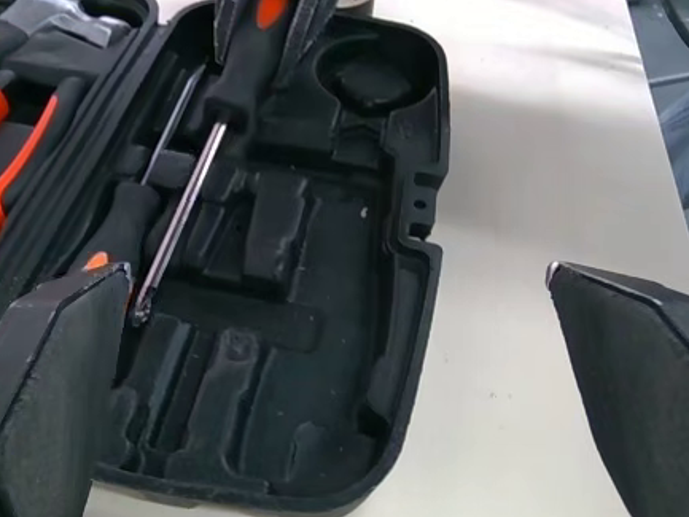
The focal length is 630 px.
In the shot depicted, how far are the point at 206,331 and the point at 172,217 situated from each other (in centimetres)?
5.0

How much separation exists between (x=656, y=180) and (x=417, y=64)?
0.410ft

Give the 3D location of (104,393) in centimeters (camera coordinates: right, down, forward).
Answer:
(-3.5, 2.0, 8.8)

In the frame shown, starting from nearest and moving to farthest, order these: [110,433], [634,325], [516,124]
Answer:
[634,325], [110,433], [516,124]

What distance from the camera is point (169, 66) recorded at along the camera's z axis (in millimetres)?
299

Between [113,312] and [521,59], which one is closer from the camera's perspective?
[113,312]

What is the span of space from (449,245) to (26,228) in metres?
0.168

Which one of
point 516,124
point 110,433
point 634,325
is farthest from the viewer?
point 516,124

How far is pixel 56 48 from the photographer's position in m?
0.293

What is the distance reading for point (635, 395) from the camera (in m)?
0.083

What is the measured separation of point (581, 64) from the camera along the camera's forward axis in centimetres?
35.6

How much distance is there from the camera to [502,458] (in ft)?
0.709

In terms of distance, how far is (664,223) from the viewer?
0.291 metres

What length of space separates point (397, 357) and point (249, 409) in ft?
0.171

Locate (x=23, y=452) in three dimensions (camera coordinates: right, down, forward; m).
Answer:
(-0.033, 0.020, 0.062)

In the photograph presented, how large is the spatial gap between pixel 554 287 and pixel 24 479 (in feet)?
0.272

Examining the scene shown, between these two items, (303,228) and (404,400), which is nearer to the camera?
(404,400)

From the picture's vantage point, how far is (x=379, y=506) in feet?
0.662

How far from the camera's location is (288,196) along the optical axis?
250mm

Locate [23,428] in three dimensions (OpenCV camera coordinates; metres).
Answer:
(-0.033, 0.017, 0.062)

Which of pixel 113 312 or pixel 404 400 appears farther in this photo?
pixel 404 400

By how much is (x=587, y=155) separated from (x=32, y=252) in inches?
9.96

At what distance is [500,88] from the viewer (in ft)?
1.104
